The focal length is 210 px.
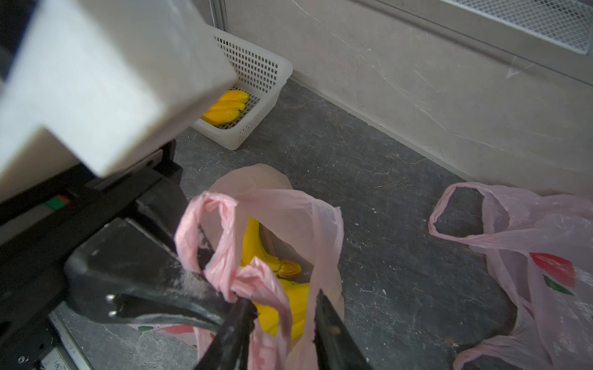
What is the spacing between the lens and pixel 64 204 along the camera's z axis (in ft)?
0.27

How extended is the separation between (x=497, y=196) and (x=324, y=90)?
46.4 centimetres

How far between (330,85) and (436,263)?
0.49 metres

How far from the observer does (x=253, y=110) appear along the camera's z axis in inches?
16.61

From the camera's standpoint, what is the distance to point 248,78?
1.872ft

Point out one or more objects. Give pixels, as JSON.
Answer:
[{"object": "pink handle strand", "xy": [273, 288]}, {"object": "yellow banana", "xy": [256, 243]}]

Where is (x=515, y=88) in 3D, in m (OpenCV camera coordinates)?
(0.417, -0.163, 0.377)

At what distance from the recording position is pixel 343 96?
1.967 feet

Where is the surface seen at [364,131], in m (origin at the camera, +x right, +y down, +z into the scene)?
(0.209, -0.134, 0.550)

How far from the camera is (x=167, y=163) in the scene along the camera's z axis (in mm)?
129

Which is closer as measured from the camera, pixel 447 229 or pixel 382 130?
pixel 447 229

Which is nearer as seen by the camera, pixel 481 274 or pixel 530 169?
pixel 481 274

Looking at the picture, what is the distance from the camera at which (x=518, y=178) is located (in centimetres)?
46.1

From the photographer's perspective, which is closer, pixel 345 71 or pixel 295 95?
pixel 345 71

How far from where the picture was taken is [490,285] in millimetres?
390

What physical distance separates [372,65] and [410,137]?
20.1cm

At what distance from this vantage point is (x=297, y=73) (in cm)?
64.2

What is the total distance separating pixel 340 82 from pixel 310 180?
0.966 feet
